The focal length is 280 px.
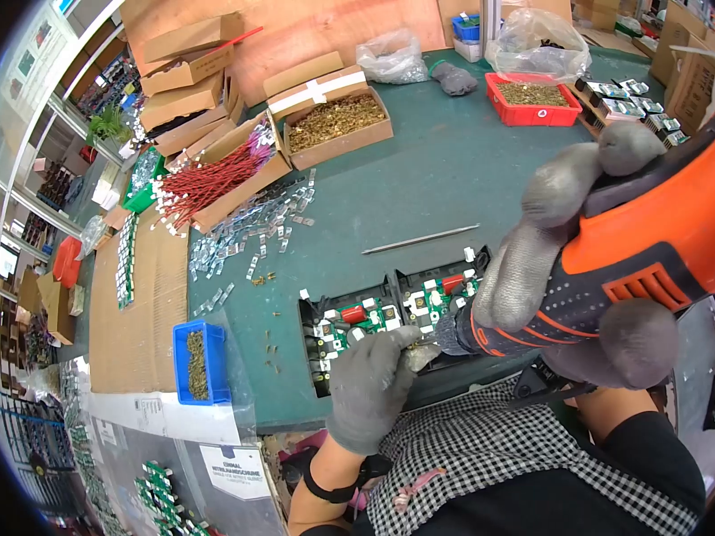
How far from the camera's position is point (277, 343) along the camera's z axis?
0.42 meters

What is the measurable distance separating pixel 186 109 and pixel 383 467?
0.79 meters

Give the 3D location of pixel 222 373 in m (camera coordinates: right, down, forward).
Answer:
(-0.238, 0.185, 0.417)

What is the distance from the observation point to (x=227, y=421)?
0.39 metres

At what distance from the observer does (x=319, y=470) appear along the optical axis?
243mm

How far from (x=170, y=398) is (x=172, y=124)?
641 mm

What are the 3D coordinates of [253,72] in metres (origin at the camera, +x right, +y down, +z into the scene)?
(-0.321, -0.575, 0.623)

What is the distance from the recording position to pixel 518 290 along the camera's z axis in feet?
0.29

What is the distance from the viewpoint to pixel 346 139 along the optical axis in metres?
0.48

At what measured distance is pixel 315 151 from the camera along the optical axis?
0.49 metres

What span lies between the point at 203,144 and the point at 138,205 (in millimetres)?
297

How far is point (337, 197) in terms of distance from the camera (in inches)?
18.92

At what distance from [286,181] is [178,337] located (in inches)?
14.66

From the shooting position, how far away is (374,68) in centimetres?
49.2

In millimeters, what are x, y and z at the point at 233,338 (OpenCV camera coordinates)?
(-219, 125, 441)

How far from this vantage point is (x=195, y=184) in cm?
44.6
